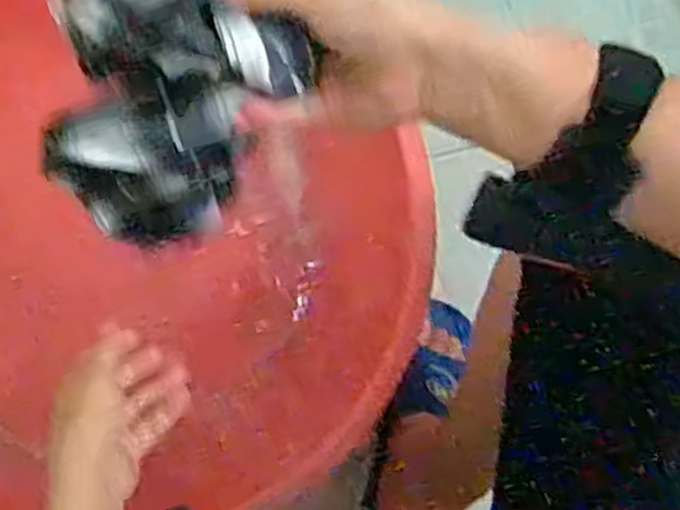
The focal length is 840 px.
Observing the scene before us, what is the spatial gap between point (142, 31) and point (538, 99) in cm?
17.6

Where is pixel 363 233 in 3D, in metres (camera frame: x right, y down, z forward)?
(0.017, -0.018, 0.707)

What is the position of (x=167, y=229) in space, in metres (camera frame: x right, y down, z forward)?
(-0.090, -0.013, 0.429)

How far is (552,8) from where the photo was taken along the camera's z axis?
1074 millimetres

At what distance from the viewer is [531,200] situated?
16.44 inches

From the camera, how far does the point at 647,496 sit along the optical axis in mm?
568

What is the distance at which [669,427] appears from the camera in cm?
56.3

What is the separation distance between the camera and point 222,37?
14.74 inches

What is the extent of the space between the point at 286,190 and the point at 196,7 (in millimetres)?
336

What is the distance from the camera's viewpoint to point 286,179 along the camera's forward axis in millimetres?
699

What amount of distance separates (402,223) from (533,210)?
28.8 centimetres

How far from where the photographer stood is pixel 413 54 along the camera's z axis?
373 millimetres

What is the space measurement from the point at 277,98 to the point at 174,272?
319 mm

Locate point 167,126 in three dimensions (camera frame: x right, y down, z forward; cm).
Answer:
(-8.1, -6.1, 38.4)

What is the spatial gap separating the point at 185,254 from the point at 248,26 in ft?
1.103

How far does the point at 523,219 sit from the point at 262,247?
12.33 inches

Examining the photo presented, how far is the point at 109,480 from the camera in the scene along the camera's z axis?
48.0cm

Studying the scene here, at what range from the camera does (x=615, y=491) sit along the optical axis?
0.574 m
